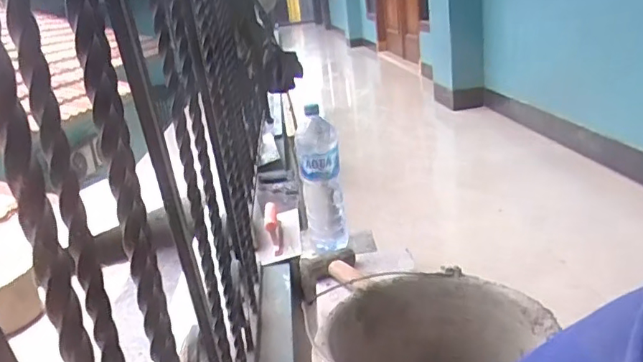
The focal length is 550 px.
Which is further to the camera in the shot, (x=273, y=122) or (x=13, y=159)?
(x=273, y=122)

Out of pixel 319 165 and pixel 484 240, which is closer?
pixel 319 165

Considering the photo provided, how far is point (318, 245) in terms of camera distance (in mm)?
1200

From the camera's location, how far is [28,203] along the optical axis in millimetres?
225

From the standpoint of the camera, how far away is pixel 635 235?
126.1 cm

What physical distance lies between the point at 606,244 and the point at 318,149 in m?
0.713

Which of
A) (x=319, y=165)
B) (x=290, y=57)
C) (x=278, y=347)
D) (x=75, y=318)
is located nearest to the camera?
(x=75, y=318)

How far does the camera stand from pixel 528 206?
1.411 meters

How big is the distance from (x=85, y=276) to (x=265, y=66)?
235.7 cm

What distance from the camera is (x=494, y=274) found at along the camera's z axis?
1276 mm

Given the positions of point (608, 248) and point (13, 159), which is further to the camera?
point (608, 248)

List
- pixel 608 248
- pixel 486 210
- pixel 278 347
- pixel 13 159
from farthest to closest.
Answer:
pixel 486 210, pixel 608 248, pixel 278 347, pixel 13 159

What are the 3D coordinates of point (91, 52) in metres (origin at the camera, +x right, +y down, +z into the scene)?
(-0.130, -0.073, 0.312)

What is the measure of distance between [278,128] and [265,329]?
1363mm

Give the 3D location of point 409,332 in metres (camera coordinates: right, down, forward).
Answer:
(0.108, 0.186, 0.674)

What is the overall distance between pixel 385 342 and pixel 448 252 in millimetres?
715

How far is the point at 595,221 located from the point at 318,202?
0.691m

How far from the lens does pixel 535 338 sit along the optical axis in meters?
0.597

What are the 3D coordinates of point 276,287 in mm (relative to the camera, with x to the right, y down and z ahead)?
(-91, 215, 1110)

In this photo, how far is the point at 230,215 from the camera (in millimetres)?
865

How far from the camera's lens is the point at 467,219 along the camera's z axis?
1.477m

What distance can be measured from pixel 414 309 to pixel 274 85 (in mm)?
2079

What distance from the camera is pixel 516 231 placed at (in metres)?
1.338
